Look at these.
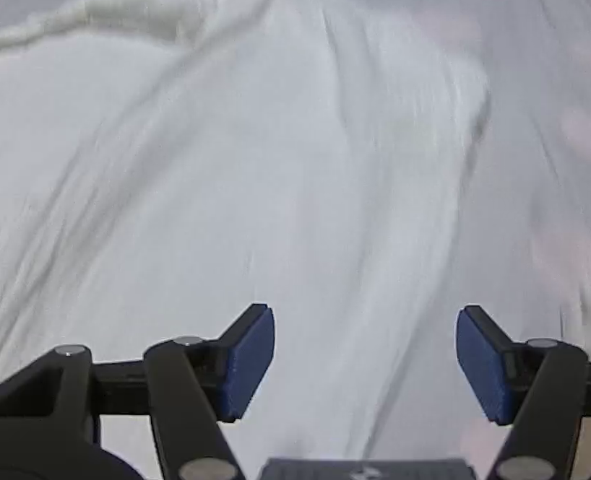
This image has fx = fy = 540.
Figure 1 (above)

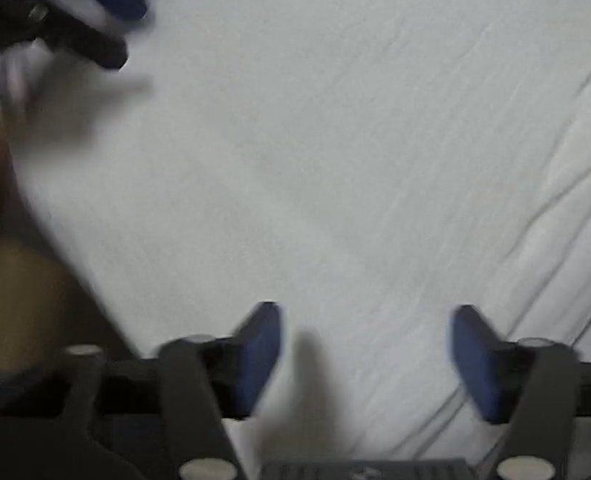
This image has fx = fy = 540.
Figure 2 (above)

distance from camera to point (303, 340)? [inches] 7.9
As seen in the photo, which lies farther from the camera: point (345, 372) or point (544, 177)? point (345, 372)
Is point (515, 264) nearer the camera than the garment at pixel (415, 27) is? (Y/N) Y.
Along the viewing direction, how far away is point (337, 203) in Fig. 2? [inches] 8.0
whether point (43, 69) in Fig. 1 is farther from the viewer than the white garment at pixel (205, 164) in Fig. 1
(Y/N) Y.
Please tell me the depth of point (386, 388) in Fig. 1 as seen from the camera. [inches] 10.5
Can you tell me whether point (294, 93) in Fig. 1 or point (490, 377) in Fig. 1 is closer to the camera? point (490, 377) in Fig. 1
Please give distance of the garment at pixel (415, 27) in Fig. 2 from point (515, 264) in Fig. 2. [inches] 4.1
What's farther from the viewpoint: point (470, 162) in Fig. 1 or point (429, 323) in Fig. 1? point (470, 162) in Fig. 1
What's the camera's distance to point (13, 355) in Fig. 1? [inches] 10.3
